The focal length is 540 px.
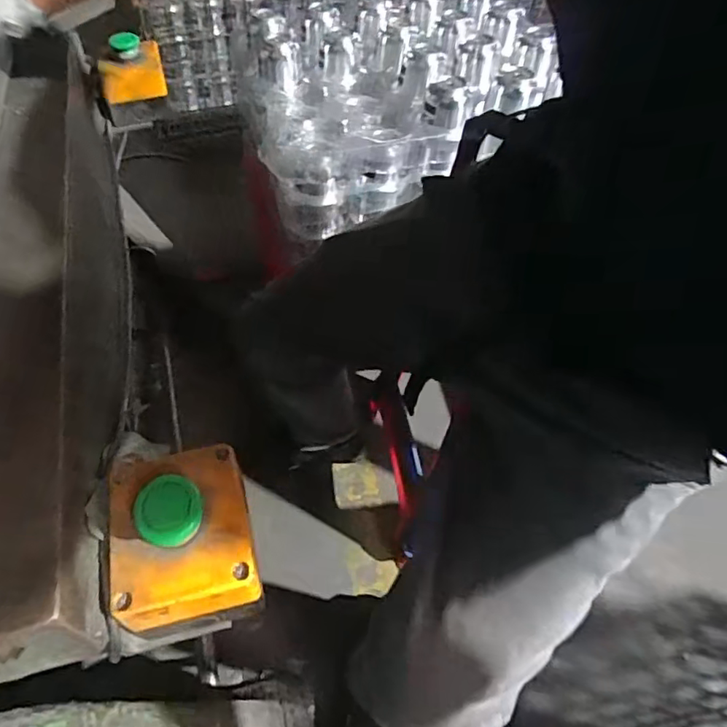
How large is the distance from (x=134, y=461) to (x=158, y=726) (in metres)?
0.283

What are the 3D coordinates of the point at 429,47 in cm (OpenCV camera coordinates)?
(10.0, -51.1, 84.2)

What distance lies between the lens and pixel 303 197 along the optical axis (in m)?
0.805

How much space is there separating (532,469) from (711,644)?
68.6 cm

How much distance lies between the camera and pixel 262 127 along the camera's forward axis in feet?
2.948

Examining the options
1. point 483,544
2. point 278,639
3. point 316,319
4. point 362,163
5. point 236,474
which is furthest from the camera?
point 278,639

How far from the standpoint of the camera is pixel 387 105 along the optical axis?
0.863m

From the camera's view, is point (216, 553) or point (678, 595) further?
point (678, 595)

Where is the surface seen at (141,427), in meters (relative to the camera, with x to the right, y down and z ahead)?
(-0.462, 0.127, 1.074)

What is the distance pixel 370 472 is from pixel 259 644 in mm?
344

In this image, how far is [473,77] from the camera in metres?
0.866

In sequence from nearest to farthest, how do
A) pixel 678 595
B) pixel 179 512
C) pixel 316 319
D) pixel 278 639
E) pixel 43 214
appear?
1. pixel 179 512
2. pixel 43 214
3. pixel 316 319
4. pixel 278 639
5. pixel 678 595

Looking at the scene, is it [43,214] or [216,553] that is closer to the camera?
[216,553]

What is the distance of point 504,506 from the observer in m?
0.527

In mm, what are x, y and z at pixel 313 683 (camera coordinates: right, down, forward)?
(-90, 484, 901)

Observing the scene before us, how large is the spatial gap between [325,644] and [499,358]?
63.7cm

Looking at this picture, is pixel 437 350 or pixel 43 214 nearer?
pixel 43 214

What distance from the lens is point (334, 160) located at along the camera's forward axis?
0.781 meters

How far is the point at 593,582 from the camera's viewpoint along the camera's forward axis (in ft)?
1.635

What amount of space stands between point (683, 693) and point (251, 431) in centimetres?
78.5

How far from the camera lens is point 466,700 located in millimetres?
482

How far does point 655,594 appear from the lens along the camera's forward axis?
3.462 ft

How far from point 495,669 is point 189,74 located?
1.461 metres
